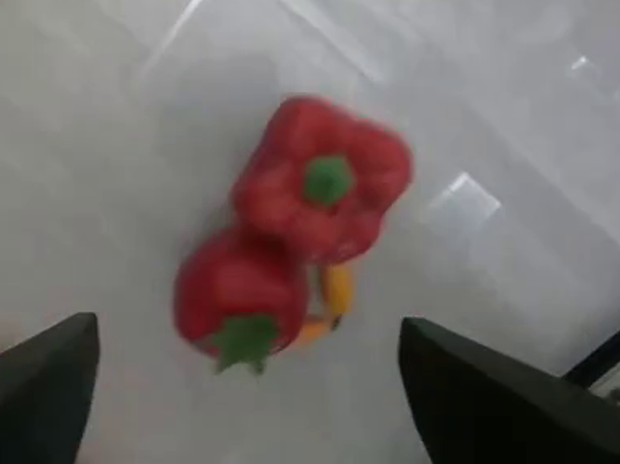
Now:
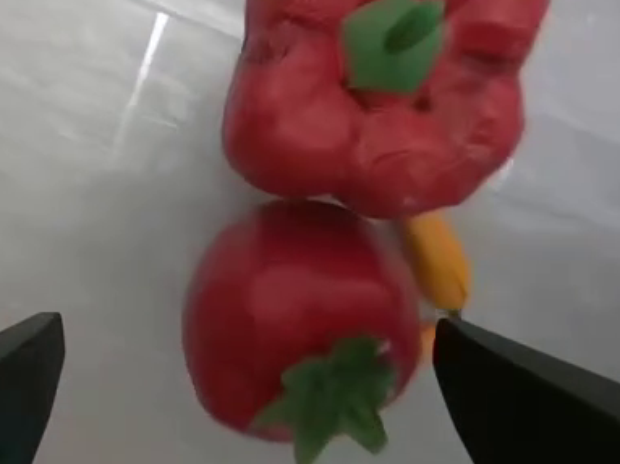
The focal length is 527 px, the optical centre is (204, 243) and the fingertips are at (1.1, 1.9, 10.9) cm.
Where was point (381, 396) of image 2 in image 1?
[270, 348]
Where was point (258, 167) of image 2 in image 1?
[245, 217]
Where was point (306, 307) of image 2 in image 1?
[245, 290]
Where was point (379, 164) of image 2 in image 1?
[302, 235]
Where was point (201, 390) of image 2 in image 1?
[178, 315]
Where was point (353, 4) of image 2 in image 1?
[314, 154]
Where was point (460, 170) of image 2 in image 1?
[337, 252]
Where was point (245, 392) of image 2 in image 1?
[201, 323]
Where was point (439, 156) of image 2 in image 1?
[330, 242]
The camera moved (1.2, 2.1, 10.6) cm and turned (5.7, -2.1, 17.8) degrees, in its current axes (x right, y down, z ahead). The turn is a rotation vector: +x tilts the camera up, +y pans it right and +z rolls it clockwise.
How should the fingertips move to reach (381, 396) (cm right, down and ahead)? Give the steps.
Match in image 1: (270, 348)
Lens distortion: small
With the camera's turn undone = (270, 348) rotated by (-5.7, 2.1, -17.8) degrees = (329, 375)
Shift in x = 329 - 381 = -52 px
Pixels from centre = 329 - 204 = 125 px
Depth = (focal length * move right - pixels from centre * move ahead) / shift = (527 * 1.2 - 125 * 10.6) / (-52) = (632.4 - 1325) / (-52) = -692.6 / (-52) = 13.3 cm
Right of the camera = (x - centre x) * depth / focal length = (381 - 204) * 13.3 / 527 = 4.5 cm
Down from the camera = (y - centre y) * depth / focal length = (396 - 243) * 13.3 / 527 = 3.9 cm
Offset = (right, down, depth) - fingertips = (4.5, 3.9, 13.3) - (1.1, 1.9, 10.9) = (3.4, 2.0, 2.4) cm
Is that point where the fingertips would close? no
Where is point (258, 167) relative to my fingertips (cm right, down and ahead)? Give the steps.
Match in image 1: (245, 217)
Lens distortion: small
With the camera's turn undone = (245, 217) rotated by (-5.7, 2.1, -17.8) degrees = (262, 254)
Shift in y = 254 - 167 = 87 px
Pixels from centre = 254 - 243 = 11 px
Depth = (focal length * move down - pixels from centre * move ahead) / shift = (527 * 2.1 - 11 * 10.6) / 87 = (1106.7 - 116.6) / 87 = 990.1 / 87 = 11.4 cm
Right of the camera = (x - centre x) * depth / focal length = (258 - 204) * 11.4 / 527 = 1.2 cm
Down from the camera = (y - centre y) * depth / focal length = (167 - 243) * 11.4 / 527 = -1.6 cm
Offset = (right, down, depth) - fingertips = (1.2, -1.6, 11.4) - (1.1, 1.9, 10.9) = (0.1, -3.5, 0.5) cm
Is that point where the fingertips would close? no
